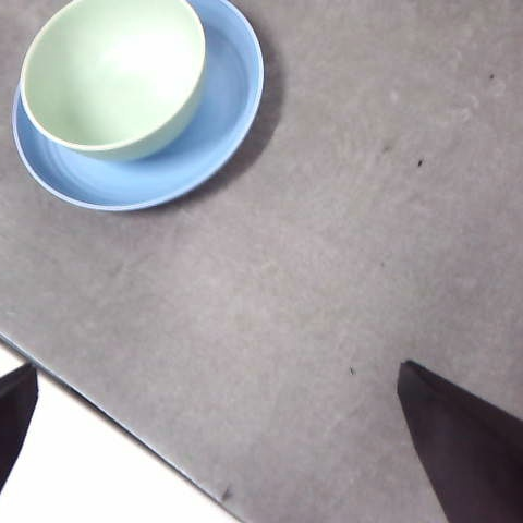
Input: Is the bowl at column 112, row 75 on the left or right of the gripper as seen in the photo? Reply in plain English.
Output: It's left for the bowl at column 112, row 75.
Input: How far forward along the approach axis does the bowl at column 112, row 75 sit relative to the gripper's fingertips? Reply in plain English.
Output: 0.324 m forward.
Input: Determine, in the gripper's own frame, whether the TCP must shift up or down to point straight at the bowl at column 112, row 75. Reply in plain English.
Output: It's up in the gripper's frame.
